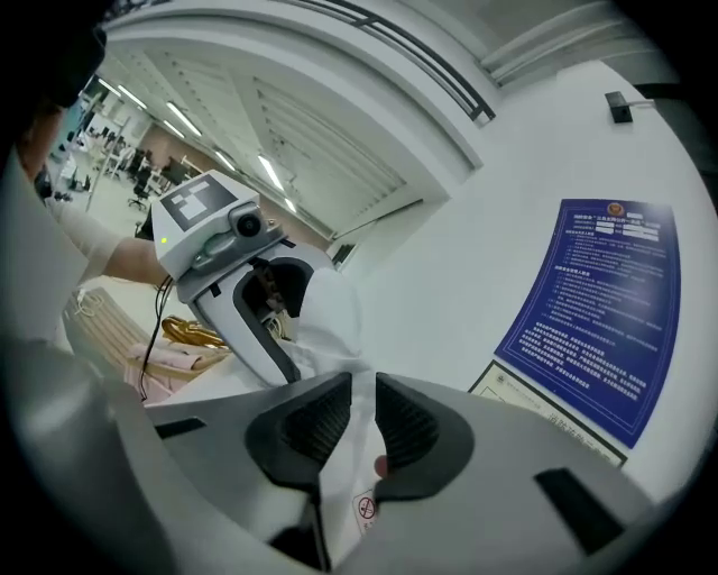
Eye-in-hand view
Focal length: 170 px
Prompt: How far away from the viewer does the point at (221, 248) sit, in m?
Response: Close to 0.100 m.

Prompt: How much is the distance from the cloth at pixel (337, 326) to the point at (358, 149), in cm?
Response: Just about 177.0 cm.

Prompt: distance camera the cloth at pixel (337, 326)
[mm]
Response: Maybe 103 mm.

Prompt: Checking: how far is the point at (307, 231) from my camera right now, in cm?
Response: Estimated at 534.0 cm.

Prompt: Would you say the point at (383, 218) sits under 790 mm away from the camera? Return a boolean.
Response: False

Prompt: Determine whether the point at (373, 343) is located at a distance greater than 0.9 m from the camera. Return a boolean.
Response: False

